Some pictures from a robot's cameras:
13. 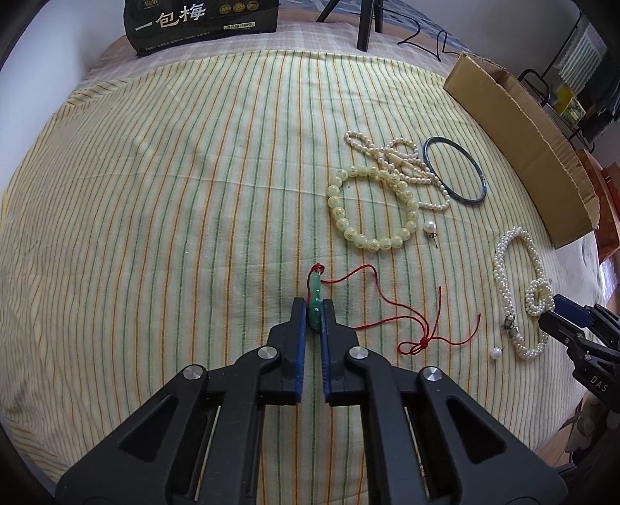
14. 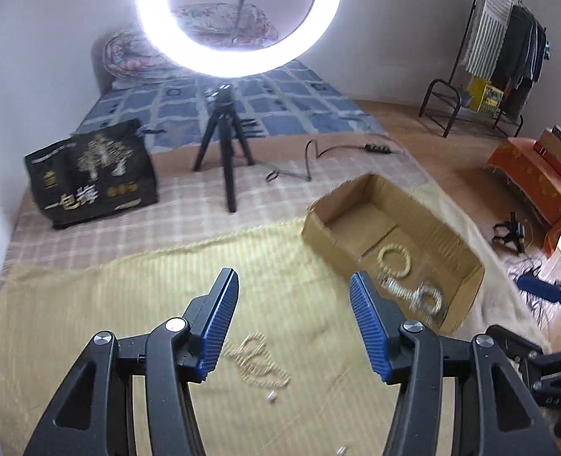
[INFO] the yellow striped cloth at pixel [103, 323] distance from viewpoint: 26.4 cm.
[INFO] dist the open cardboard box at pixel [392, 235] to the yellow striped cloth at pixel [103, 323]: 46.2 cm.
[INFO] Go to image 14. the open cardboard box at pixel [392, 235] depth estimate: 41.1 cm.
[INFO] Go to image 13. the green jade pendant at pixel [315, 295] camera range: 12.1 cm.
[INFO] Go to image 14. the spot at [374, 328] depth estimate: 8.1 cm.
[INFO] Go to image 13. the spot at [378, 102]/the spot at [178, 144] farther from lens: The spot at [378, 102].
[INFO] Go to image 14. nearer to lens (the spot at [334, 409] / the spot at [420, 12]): The spot at [334, 409].
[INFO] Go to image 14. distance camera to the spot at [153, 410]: 4.4 cm.
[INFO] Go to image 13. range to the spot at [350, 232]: 13.5 cm.
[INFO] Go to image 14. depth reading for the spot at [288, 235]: 39.2 cm.
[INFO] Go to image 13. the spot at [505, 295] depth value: 13.6 cm.
